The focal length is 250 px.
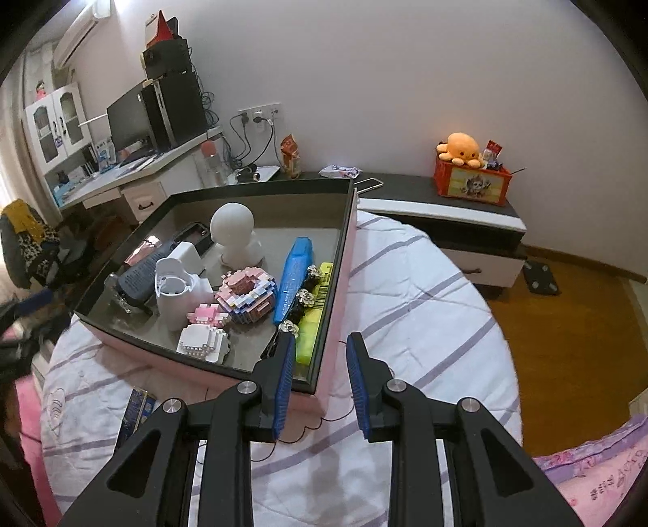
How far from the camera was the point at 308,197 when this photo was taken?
29.2 cm

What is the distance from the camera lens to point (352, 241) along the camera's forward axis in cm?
26.0

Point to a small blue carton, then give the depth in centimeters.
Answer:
(136,409), 14.7 centimeters

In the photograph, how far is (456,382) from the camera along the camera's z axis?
15.3 cm

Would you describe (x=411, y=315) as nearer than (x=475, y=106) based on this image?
Yes

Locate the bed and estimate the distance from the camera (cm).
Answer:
(425, 323), 19.2 cm

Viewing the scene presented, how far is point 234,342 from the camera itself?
7.87 inches

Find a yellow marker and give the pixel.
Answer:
(314, 323)

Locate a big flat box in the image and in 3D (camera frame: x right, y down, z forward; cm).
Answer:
[259, 188], at (-7.5, -11.4, 29.8)

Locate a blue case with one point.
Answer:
[296,266]

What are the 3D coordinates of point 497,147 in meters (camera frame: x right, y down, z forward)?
(0.831, -0.607, 0.819)

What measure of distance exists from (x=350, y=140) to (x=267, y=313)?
1.107m

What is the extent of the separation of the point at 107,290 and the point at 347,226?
0.286m

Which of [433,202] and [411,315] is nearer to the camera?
[411,315]

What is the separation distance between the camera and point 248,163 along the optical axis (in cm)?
126.0

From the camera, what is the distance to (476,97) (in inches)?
28.36

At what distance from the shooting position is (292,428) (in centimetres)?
14.8

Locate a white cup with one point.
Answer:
[174, 292]

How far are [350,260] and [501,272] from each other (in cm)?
102.7

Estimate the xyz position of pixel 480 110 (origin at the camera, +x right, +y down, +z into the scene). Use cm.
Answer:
(73.1, -75.8, 76.0)

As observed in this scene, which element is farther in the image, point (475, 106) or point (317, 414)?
point (475, 106)

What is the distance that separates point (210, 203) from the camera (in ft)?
1.057

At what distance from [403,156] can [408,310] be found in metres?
1.095
